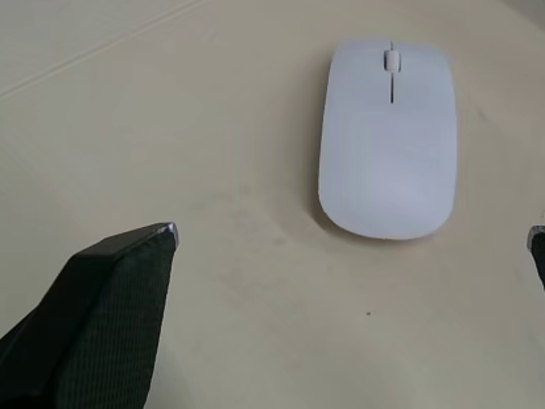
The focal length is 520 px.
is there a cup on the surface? no, there's no cup.
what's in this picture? a white computer mouse with a scroll wheel sits on a pale beige surface, with dark gripper fingers poking in at the left and right edges.
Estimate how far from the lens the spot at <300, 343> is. 18.6 centimetres.
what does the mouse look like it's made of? it looks like smooth plastic.
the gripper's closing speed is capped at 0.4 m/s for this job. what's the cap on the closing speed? it's capped at 0.4 m/s.
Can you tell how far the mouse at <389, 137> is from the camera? 22.0 centimetres.
